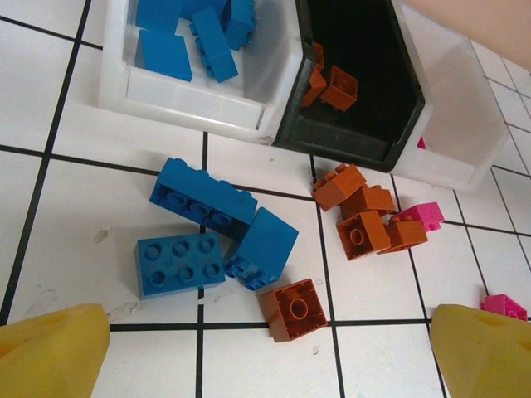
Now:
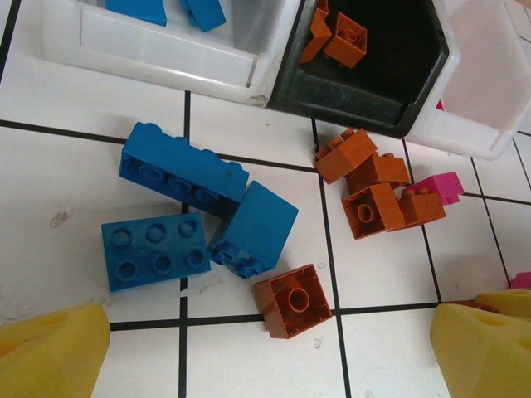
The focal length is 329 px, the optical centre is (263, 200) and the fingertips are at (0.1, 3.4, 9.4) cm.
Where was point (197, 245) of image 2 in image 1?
[214, 260]
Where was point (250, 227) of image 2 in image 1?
[258, 245]
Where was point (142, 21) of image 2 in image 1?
[174, 79]
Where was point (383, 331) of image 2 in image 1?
[374, 342]
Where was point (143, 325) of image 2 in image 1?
[166, 327]
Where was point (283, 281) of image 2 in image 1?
[286, 292]
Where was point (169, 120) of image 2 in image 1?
[191, 156]
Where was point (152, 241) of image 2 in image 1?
[178, 255]
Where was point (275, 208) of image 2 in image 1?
[279, 230]
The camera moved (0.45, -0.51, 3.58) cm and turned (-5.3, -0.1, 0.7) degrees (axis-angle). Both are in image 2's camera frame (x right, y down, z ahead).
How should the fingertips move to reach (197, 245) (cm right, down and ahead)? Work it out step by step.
In image 1: (214, 260)
Lens distortion: small
Without the rotation = (214, 260) rotated by (5.3, 0.1, -0.7) degrees = (216, 230)
Disparity in x = 216 - 197 = 19 px
Pixels from centre = 216 - 263 = -47 px
Depth = (focal length · move right - pixels from centre · move ahead) / disparity = (329 · 0.45 - (-47) · 3.58) / 19 = (148.05 - (-168.26)) / 19 = 316.31 / 19 = 16.6 cm
Right of the camera = (x - centre x) · depth / focal length = (197 - 263) · 16.6 / 329 = -3.3 cm
Down from the camera = (y - centre y) · depth / focal length = (245 - 200) · 16.6 / 329 = 2.3 cm
Offset = (right, down, depth) - fingertips = (-3.3, 2.3, 16.6) - (0.1, 3.4, 9.4) = (-3.4, -1.1, 7.2) cm
Between the fingers? no
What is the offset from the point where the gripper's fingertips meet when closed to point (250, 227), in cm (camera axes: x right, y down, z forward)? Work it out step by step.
In image 1: (258, 245)
Lens distortion: small
Without the rotation = (258, 245) rotated by (5.3, 0.1, -0.7) degrees = (259, 214)
Disparity in y = 214 - 227 = -13 px
Pixels from centre = 214 - 200 = 14 px
Depth = (focal length · move down - pixels from centre · move ahead) / disparity = (329 · (-0.51) - 14 · 3.58) / (-13) = (-167.79 - 50.12) / (-13) = -217.91 / (-13) = 16.8 cm
Right of the camera = (x - centre x) · depth / focal length = (250 - 263) · 16.8 / 329 = -0.7 cm
Down from the camera = (y - centre y) · depth / focal length = (227 - 200) · 16.8 / 329 = 1.4 cm
Offset = (right, down, depth) - fingertips = (-0.7, 1.4, 16.8) - (0.1, 3.4, 9.4) = (-0.8, -2.0, 7.4) cm
Between the fingers? no
